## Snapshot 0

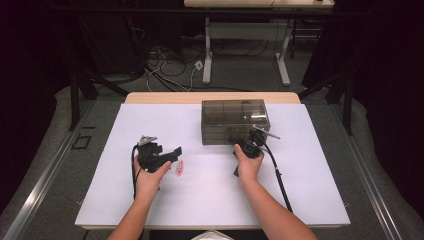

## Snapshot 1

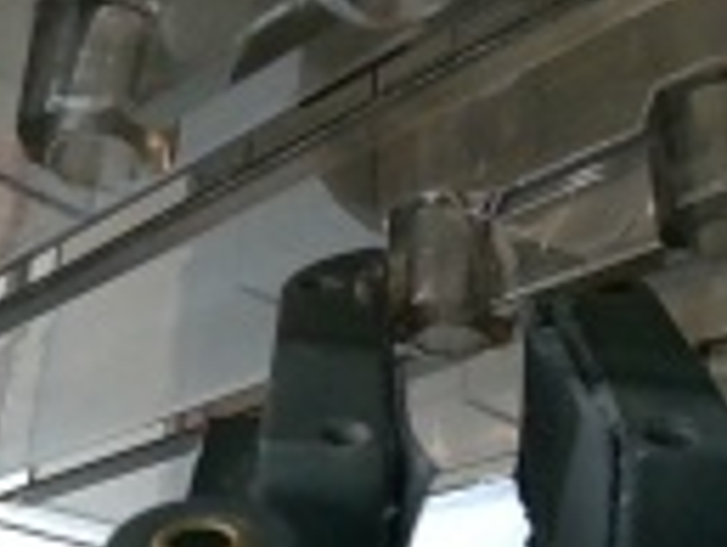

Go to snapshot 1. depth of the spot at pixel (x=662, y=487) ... 71 millimeters
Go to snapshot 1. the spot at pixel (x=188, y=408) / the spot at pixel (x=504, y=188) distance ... 60 millimeters
